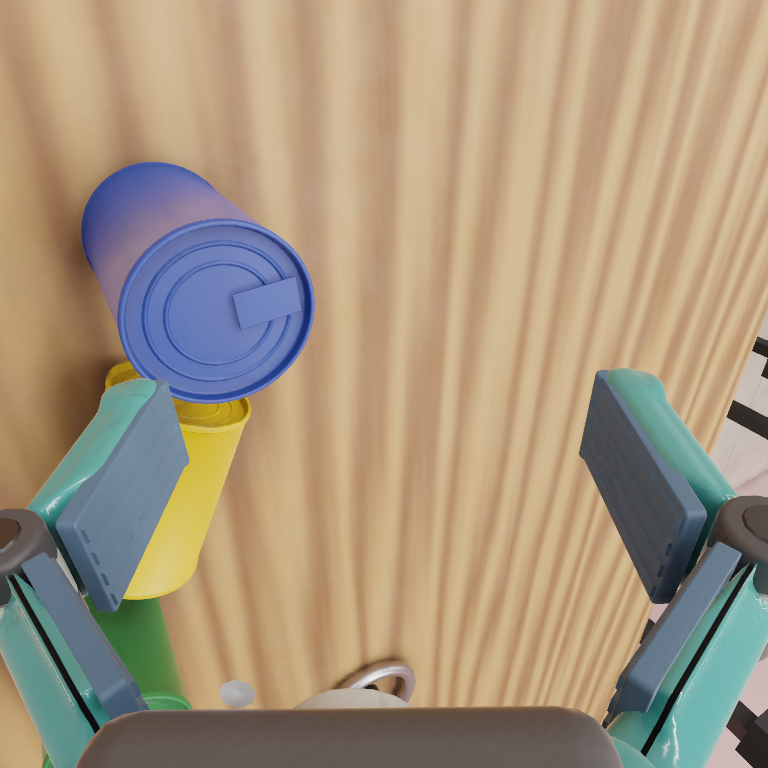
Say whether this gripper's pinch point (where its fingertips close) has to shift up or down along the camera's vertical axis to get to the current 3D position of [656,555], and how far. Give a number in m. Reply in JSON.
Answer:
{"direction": "down", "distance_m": 0.023}

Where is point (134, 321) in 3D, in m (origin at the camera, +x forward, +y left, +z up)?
(0.185, 0.081, 0.020)

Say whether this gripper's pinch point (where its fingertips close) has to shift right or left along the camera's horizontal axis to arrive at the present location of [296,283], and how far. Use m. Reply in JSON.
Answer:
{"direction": "left", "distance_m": 0.031}

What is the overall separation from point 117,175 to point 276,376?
0.116m

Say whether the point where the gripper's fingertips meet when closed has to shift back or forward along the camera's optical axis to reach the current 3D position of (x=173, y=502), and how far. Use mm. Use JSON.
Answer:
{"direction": "forward", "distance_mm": 128}

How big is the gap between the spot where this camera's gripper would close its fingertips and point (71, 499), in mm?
66

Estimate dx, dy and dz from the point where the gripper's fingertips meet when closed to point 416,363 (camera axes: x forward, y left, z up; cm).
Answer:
(25.7, -2.3, 2.1)

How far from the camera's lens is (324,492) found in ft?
1.337

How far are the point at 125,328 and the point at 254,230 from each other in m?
0.053

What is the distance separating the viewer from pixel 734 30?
1.303 feet

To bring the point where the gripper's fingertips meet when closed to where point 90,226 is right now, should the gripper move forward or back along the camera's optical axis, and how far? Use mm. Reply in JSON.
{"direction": "forward", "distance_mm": 98}

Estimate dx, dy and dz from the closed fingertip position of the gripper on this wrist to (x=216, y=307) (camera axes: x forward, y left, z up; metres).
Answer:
(0.061, 0.057, 0.034)

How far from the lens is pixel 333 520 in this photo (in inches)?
16.79

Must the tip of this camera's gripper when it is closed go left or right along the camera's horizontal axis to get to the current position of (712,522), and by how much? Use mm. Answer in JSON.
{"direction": "right", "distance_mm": 56}

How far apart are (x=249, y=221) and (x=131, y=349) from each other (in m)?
0.058

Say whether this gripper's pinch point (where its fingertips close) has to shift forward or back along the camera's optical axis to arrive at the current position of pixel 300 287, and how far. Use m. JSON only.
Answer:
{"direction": "forward", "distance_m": 0.074}

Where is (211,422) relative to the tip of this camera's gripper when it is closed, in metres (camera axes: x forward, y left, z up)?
(0.131, 0.080, -0.011)

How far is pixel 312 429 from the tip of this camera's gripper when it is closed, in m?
0.243

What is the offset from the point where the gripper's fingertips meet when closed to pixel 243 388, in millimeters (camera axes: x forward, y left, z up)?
(82, 53, 6)

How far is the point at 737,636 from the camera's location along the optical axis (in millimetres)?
81
